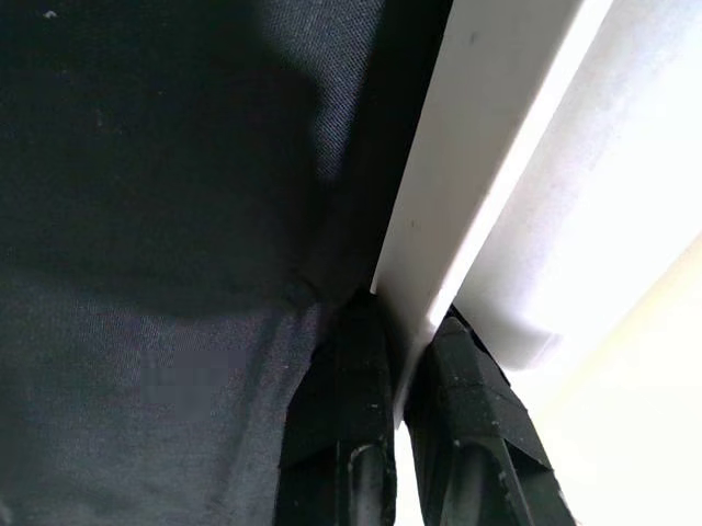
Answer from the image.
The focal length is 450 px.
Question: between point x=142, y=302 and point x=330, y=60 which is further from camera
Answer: point x=142, y=302

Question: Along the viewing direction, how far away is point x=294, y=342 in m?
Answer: ~0.126 m

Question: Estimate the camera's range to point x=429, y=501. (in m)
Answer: ~0.067 m

